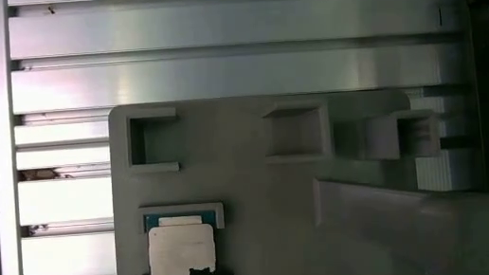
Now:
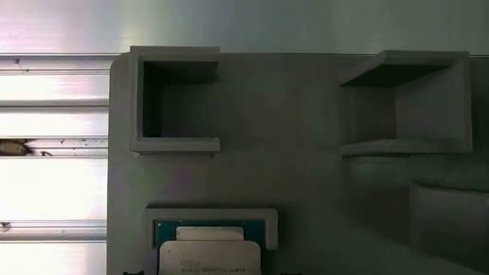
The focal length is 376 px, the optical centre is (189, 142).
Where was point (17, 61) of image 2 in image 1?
[44, 114]
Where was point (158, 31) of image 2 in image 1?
[138, 89]
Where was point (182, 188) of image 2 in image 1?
[161, 193]
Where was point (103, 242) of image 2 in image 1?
[112, 232]
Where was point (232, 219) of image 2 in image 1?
[194, 211]
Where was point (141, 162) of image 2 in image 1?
[133, 178]
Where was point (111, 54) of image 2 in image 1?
[108, 106]
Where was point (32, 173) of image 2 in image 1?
[60, 190]
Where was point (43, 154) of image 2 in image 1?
[66, 176]
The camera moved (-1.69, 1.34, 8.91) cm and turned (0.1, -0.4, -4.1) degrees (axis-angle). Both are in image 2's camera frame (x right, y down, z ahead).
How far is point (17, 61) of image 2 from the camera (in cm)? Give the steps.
In image 1: (44, 114)
Lens distortion: small
Corrected for the turn = (44, 114) rotated by (-0.1, 0.4, 4.1) degrees = (49, 105)
Parallax in y = 105 − 61 = 44 px
Pixels from centre = 105 − 142 = -37 px
Depth = (focal length × move down − pixels from centre × move ahead) ÷ parallax = (376 × 1.34 − (-37) × 8.91) ÷ 44 = (503.84 − (-329.67)) ÷ 44 = 833.51 ÷ 44 = 18.9 cm
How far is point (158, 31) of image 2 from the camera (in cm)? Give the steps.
In image 1: (138, 89)
Lens distortion: small
Corrected for the turn = (138, 89) rotated by (-0.1, 0.4, 4.1) degrees = (145, 86)
Parallax in y = 86 − 31 = 55 px
Pixels from centre = 86 − 142 = -56 px
Depth = (focal length × move down − pixels from centre × move ahead) ÷ parallax = (376 × 1.34 − (-56) × 8.91) ÷ 55 = (503.84 − (-498.96)) ÷ 55 = 1002.8 ÷ 55 = 18.2 cm
